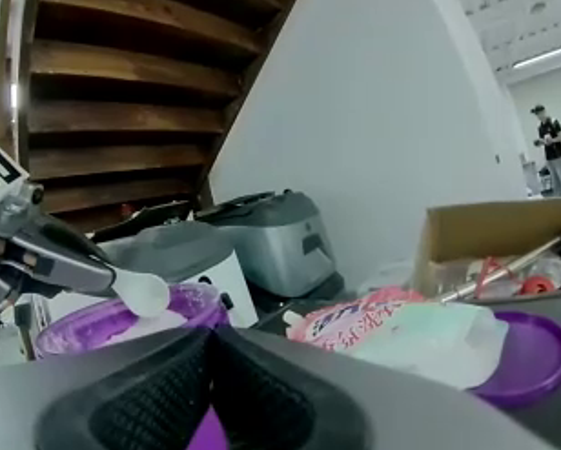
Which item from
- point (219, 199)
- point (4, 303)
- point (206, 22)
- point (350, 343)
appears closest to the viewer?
point (4, 303)

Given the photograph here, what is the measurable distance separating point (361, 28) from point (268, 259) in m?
1.156

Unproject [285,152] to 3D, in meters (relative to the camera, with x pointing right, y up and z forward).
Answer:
(0.033, 0.407, 1.519)

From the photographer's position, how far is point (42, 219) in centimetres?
21.8

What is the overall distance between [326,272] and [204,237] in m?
0.748

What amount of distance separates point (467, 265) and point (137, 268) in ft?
3.036

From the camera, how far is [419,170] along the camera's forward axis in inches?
47.44

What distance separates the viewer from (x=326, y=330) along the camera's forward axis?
362 millimetres

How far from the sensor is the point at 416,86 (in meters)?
1.111

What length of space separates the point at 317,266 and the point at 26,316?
3.632 feet

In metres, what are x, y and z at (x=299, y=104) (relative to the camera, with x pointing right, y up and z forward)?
(0.118, 0.636, 1.396)

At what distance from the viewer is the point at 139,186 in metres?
1.650

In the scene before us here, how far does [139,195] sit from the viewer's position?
5.401 feet

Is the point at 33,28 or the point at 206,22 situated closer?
the point at 33,28

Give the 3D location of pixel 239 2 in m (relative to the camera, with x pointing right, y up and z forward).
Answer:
(-0.158, 1.100, 1.101)

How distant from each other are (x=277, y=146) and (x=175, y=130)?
59.4 centimetres

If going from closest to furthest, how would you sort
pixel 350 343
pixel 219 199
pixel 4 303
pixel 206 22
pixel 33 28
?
1. pixel 4 303
2. pixel 350 343
3. pixel 33 28
4. pixel 206 22
5. pixel 219 199

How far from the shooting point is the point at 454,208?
78.7cm

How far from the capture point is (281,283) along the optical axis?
1.104 meters

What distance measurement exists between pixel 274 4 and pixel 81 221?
5.735 feet

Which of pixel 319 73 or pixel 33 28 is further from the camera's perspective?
pixel 319 73

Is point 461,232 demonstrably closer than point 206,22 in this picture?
Yes

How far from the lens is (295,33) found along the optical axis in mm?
1284
